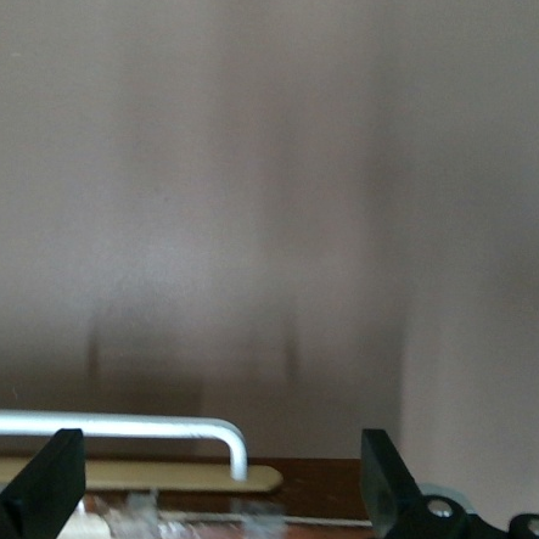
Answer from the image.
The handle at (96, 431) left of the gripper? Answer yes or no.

yes

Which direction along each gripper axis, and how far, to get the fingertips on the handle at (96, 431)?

left: 7.9 cm, down: 4.3 cm, forward: 10.0 cm

